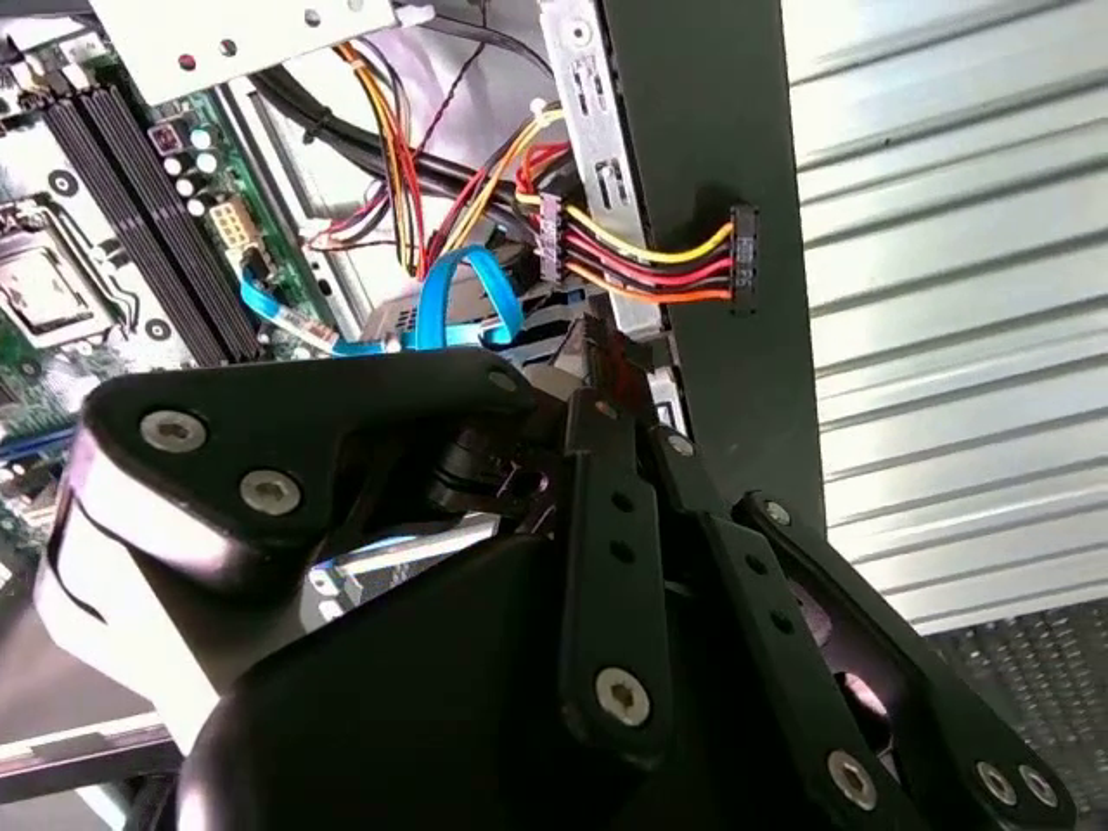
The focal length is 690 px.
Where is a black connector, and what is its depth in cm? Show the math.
Position in the image: (745, 215)
Opposite edges: (744, 205), (744, 312)
Apparent size = 312 − 205 = 107 px
Real size ≈ 2.4 cm
Distance = focal length × real size ÷ apparent size = 690 × 2.4 ÷ 107 = 15.5 cm
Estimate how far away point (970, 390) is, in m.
0.40
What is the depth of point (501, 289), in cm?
23.4
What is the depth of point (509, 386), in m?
0.11
